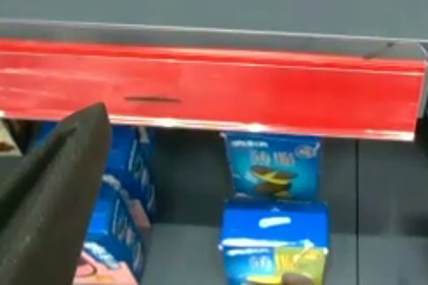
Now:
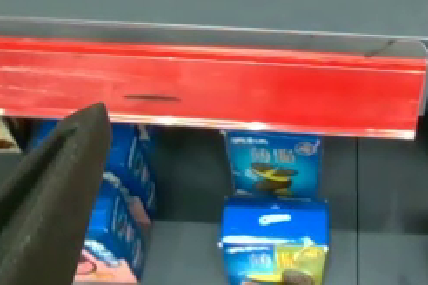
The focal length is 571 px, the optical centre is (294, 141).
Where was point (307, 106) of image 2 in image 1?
[306, 108]
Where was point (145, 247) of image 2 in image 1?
[145, 250]
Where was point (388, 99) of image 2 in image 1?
[387, 101]
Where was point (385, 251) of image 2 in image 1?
[384, 253]
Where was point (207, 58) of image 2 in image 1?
[208, 60]
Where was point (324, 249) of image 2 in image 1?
[324, 251]
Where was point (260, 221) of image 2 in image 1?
[260, 224]
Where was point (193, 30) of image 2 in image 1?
[194, 32]
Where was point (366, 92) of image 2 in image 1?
[365, 94]
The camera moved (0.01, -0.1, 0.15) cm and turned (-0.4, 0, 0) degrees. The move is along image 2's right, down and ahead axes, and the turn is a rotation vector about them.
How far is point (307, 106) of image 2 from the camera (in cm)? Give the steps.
In image 1: (306, 108)
Lens distortion: small
Corrected for the turn = (306, 108) rotated by (0.4, 0, 0) degrees = (306, 104)
Shift in y = 104 - 106 = -2 px, too small to triangulate
Estimated depth ≈ 28.7 cm
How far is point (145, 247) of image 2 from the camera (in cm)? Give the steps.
In image 1: (145, 250)
Lens distortion: small
Corrected for the turn = (145, 250) rotated by (0.4, 0, 0) degrees = (145, 246)
Shift in y = 246 - 247 = -1 px, too small to triangulate
Estimated depth ≈ 60.6 cm
